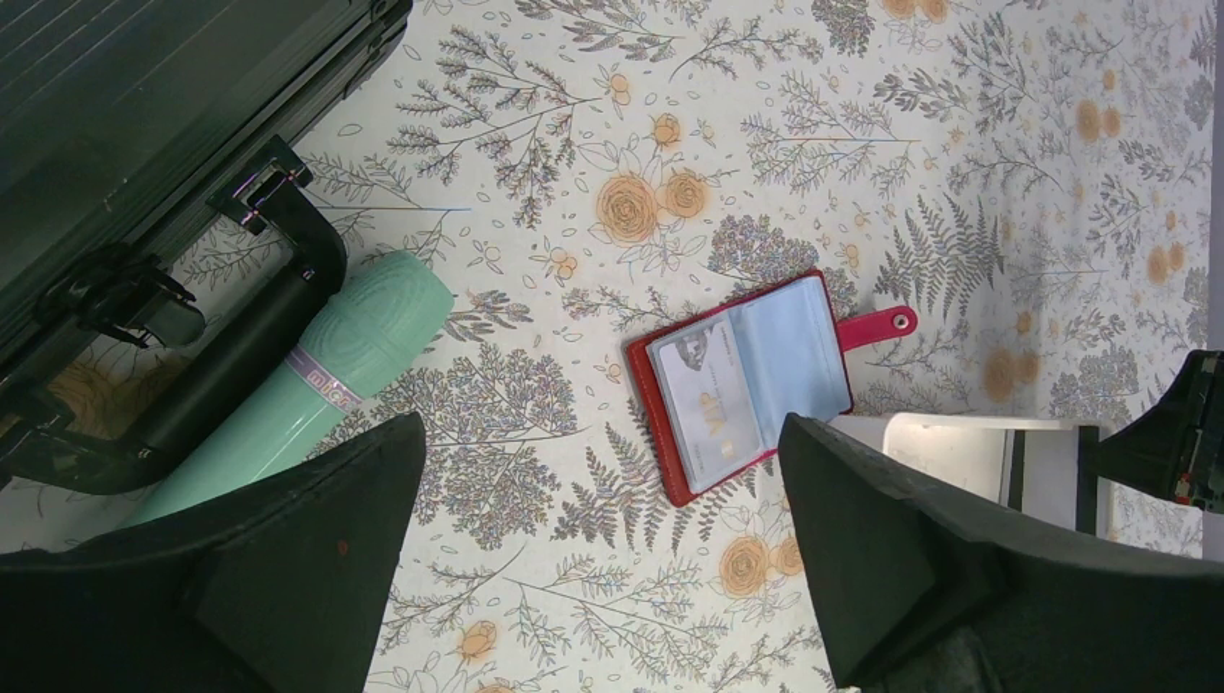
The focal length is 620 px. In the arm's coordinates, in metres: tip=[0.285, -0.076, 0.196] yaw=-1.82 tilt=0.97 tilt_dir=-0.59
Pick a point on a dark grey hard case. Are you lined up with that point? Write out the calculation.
Dark grey hard case: pixel (116, 116)
Spot straight below the gripper: (447, 395)
Error right in the picture: about -0.112 m
Error up in the picture: about 0.082 m
Picture right, in the arm's axes = (cos(yaw), sin(yaw)) = (cos(-1.82), sin(-1.82)) = (-0.247, -0.969)
Picture up, in the arm's axes = (-sin(yaw), cos(yaw)) = (0.969, -0.247)
Move = error right * picture right + error up * picture up = -0.112 * (-0.247, -0.969) + 0.082 * (0.969, -0.247) = (0.107, 0.088) m
Target = tip + move = (0.285, -0.076) + (0.107, 0.088) = (0.392, 0.012) m
Distance to move = sqrt(0.107^2 + 0.088^2) = 0.139 m
Lined up (within 0.02 m)? 0.139 >= 0.02, so no
